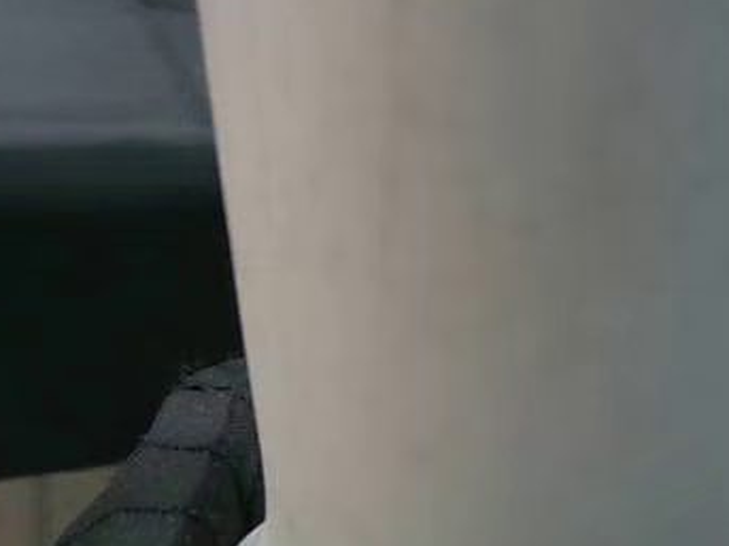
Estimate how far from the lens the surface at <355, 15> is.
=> about 1.9 inches
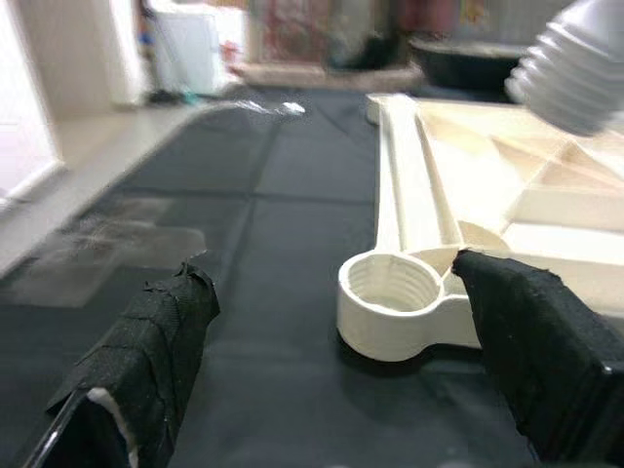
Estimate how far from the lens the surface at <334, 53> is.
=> about 42.4 inches
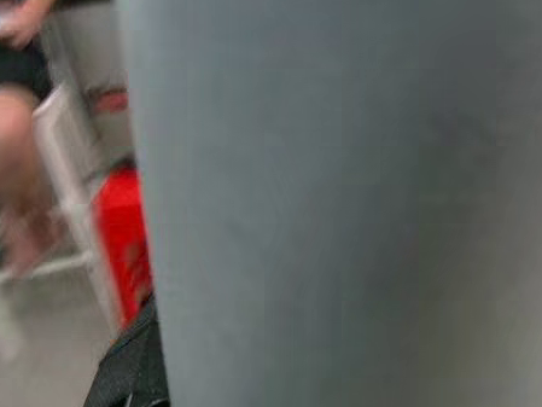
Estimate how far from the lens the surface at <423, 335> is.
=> about 1.9 inches
